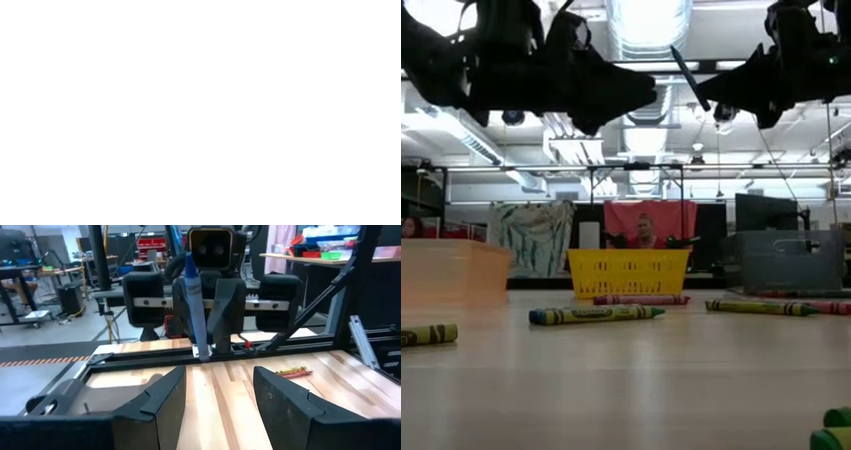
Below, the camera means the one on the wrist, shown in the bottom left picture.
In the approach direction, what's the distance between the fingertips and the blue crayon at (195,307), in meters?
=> 0.028 meters
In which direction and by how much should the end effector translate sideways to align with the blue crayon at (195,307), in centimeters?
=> Left by 1.5 centimeters
